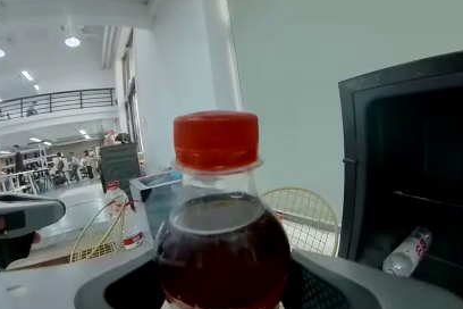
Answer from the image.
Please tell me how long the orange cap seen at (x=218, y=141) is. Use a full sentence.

The actual length of the orange cap seen at (x=218, y=141) is close to 39 mm.

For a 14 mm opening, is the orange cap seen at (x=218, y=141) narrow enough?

No

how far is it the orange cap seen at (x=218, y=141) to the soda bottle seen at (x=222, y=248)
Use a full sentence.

The soda bottle seen at (x=222, y=248) lies at a distance from the orange cap seen at (x=218, y=141) of about 48 mm.

